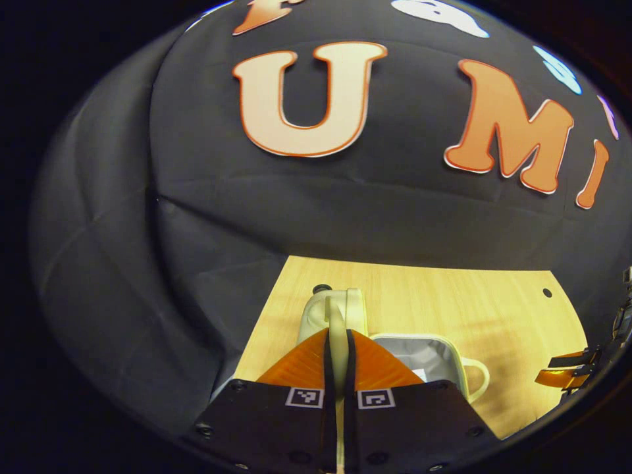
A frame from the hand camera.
How far does the spot at pixel (273, 222) lie from the point of view of this shot?
(1) 100.7 cm
(2) 21.4 cm
(3) 60.1 cm
(4) 35.9 cm
(3)

how much behind the spot at pixel (394, 128) is the spot at pixel (171, 177)
(1) 72.0 cm
(2) 26.6 cm
(3) 43.8 cm
(4) 16.2 cm
(4)

camera to the spot at pixel (444, 357) longer than camera to the spot at pixel (247, 226)?
(1) No
(2) Yes
(1)

Tell me the distance from the viewpoint to the spot at pixel (255, 108).
(1) 36.6 cm
(2) 18.2 cm
(3) 25.8 cm
(4) 12.8 cm
(1)

